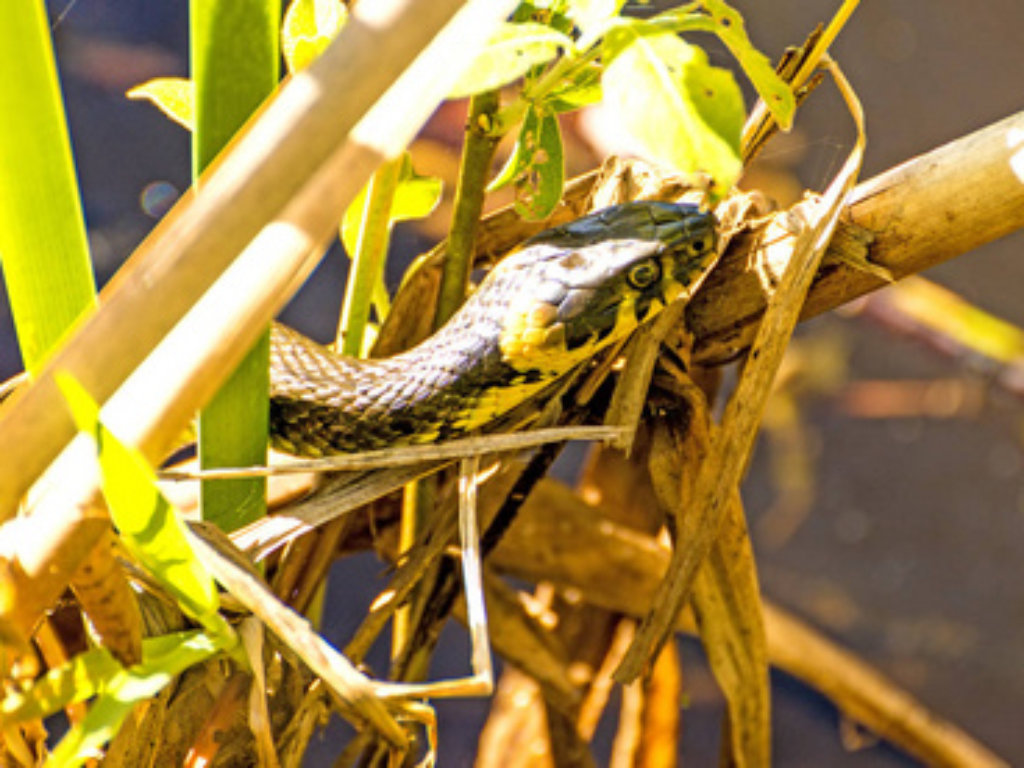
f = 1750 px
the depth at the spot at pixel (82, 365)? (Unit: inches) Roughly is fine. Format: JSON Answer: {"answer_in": 8}
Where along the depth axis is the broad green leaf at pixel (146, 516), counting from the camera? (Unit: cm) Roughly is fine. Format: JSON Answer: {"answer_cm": 23}
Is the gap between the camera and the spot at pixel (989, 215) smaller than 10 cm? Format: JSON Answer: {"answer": false}
